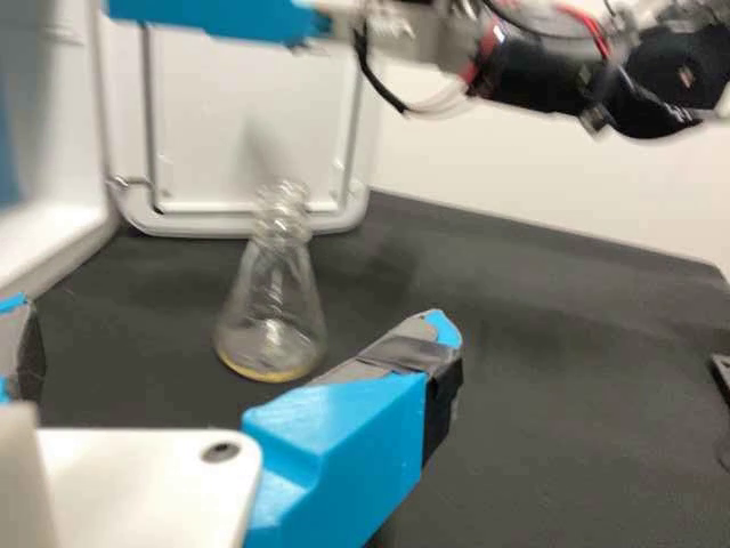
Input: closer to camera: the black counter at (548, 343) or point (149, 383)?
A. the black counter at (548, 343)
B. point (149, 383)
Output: B.
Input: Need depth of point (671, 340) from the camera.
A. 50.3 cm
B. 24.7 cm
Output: A.
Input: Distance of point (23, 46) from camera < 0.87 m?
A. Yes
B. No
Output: A.
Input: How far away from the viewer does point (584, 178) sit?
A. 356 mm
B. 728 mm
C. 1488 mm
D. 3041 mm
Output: B.
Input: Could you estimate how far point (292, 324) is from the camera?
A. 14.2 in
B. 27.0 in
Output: A.
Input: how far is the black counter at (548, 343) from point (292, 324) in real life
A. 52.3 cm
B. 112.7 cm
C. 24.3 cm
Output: C.
